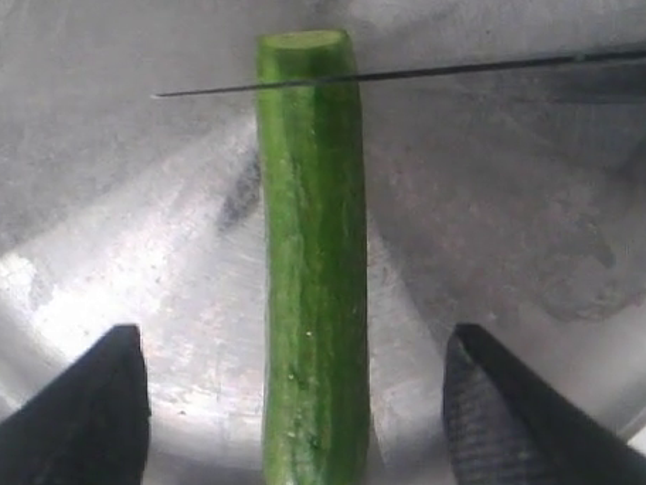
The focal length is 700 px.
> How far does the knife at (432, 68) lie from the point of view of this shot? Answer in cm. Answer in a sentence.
It's 19.3 cm away.
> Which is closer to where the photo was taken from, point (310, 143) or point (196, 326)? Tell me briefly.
point (310, 143)
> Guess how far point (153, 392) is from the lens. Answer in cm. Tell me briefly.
Around 20.1 cm.
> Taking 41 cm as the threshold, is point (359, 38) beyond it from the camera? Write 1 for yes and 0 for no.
0
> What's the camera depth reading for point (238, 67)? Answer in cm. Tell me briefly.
Around 18.8 cm.
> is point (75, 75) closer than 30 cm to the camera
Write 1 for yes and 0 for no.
1
